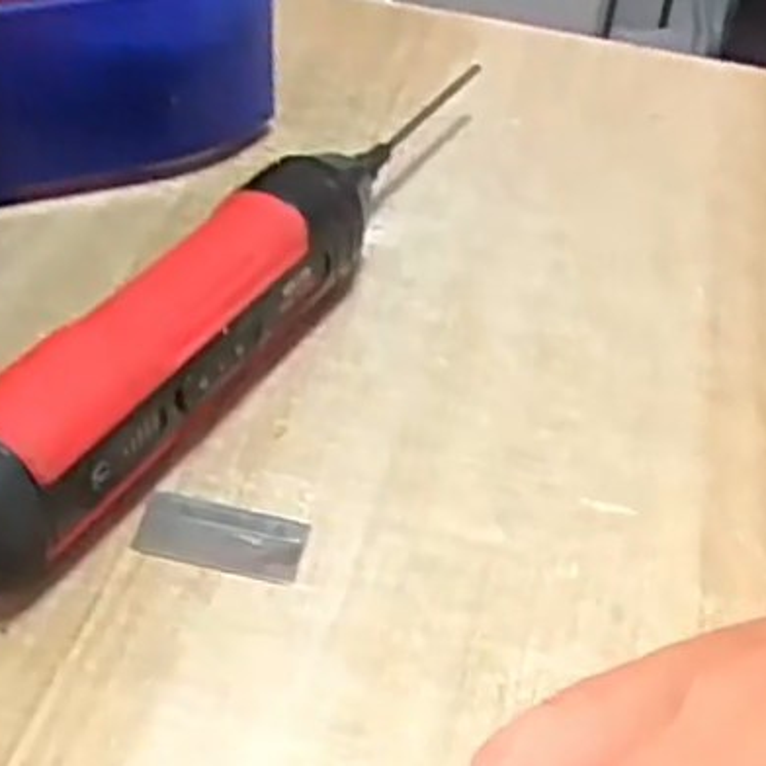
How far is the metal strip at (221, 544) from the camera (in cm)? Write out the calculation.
Opposite edges: (141, 519), (301, 555)
True size: about 3.8 cm
Size in pixels = sqrt((301 - 141)^2 + (555 - 519)^2) = 164 px
Focal length: about 1310 px
Depth = focal length * true size / size in pixels = 1310 * 3.8 / 164 = 30.4 cm
